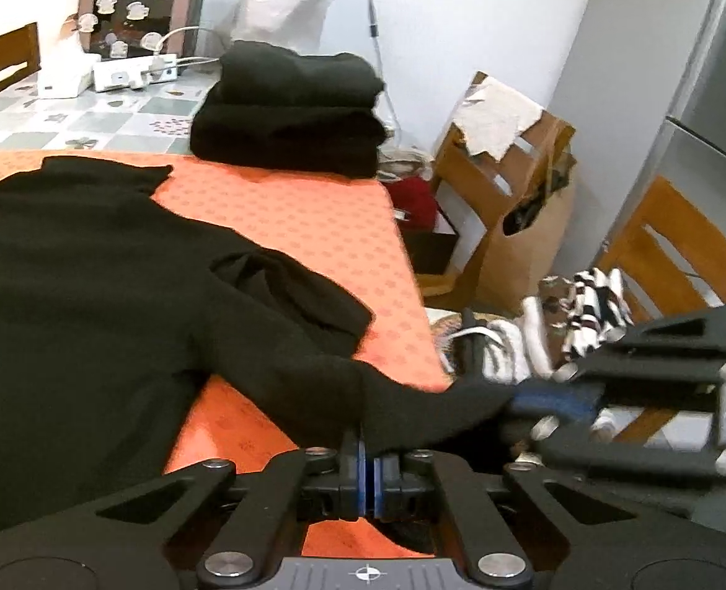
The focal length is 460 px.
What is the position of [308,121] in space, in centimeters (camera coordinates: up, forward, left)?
(21.2, 53.7, 6.7)

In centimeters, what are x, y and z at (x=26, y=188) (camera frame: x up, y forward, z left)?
(12.3, 41.0, 38.0)

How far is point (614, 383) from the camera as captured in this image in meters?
0.146

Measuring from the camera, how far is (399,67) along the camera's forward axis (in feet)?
4.050

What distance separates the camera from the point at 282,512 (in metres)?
0.072

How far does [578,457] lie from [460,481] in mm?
60

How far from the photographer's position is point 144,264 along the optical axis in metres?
0.373

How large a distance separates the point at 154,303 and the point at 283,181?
29.1 centimetres

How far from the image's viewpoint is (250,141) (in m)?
0.553

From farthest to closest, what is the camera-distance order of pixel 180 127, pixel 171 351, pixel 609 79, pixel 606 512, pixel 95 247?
1. pixel 609 79
2. pixel 180 127
3. pixel 95 247
4. pixel 171 351
5. pixel 606 512

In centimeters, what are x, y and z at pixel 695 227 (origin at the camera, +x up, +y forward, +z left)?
(14.2, 74.7, -66.8)

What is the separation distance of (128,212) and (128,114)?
389mm

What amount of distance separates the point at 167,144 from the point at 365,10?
80.7 centimetres

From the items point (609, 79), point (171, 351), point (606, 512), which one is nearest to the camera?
point (606, 512)

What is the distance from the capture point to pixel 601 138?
1.142m

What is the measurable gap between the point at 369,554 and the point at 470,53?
4.493 ft

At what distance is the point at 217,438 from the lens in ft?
0.914

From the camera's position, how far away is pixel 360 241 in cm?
50.9

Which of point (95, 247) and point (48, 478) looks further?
point (95, 247)

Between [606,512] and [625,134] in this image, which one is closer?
[606,512]

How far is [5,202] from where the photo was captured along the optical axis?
15.18 inches

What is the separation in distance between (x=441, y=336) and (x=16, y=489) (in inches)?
32.69

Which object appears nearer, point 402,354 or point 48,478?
point 48,478
